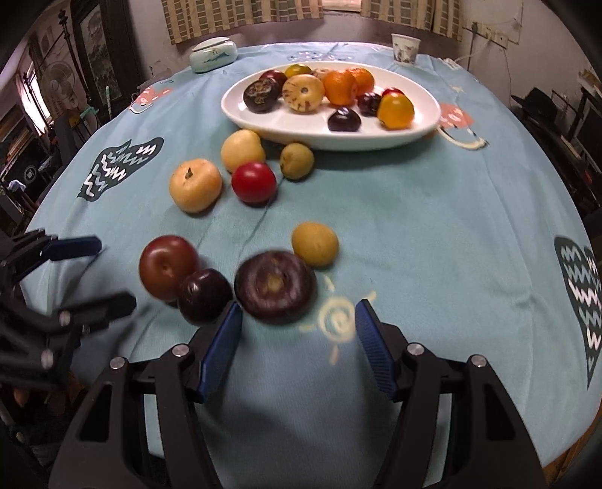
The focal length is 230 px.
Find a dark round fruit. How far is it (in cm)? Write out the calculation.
Position in the image: (274, 286)
Edges: (246, 260), (303, 313)
Size in pixels = √((303 - 246)² + (313 - 260)²) = 78 px
True size ≈ 4.1 cm
Depth = focal length · true size / size in pixels = 230 · 4.1 / 78 = 12.1 cm
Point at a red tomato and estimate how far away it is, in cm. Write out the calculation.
Position in the image: (254, 180)
Edges: (232, 187), (275, 178)
Size in pixels = √((275 - 232)² + (187 - 178)²) = 44 px
True size ≈ 3.1 cm
Depth = focal length · true size / size in pixels = 230 · 3.1 / 44 = 16.2 cm
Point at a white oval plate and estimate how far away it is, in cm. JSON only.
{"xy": [316, 136], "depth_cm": 15.7}
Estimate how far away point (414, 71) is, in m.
0.351
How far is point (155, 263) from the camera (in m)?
0.110
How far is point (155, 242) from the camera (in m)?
0.116
